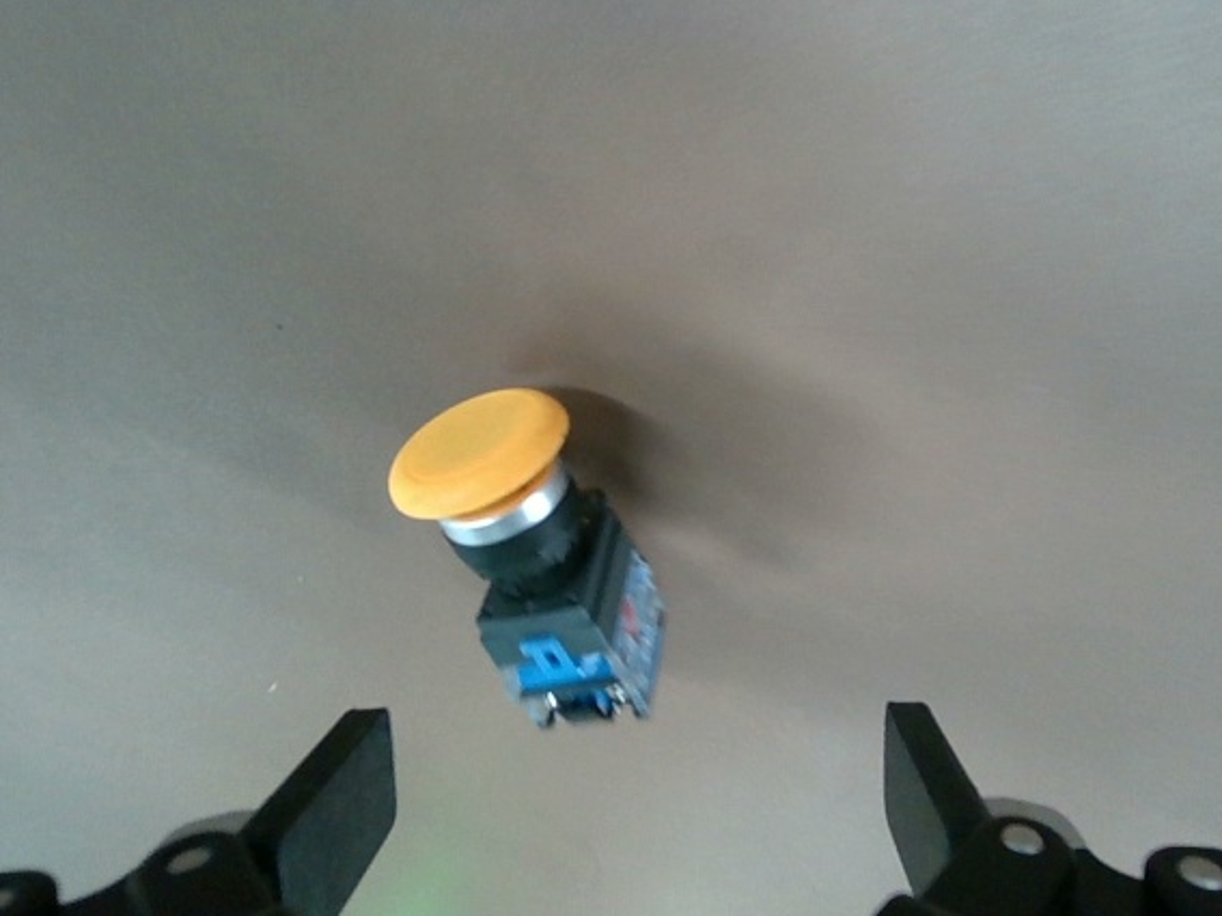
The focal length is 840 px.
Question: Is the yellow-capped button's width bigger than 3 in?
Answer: No.

